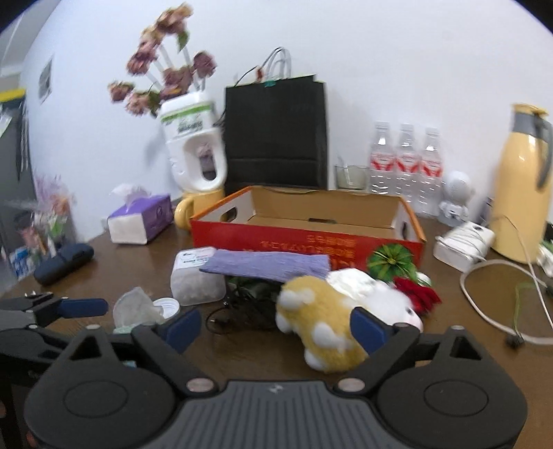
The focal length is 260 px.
Is pixel column 140, row 222 nearer the camera than pixel column 88, row 152 is? True or false? True.
Is pixel column 93, row 143 nearer the camera than pixel column 238, row 374 is? True or false? False.
Guess how far pixel column 279, row 283 is from the lens. (Unit: millimeters) Approximately 289 mm.
what depth is pixel column 257, row 312 at
(Unit: millimeters) The camera is 280 mm from pixel column 257, row 312.
In three-dimensional space, how far apart are pixel column 88, row 152 and pixel column 279, row 283, in millimeters? approx 1420 mm
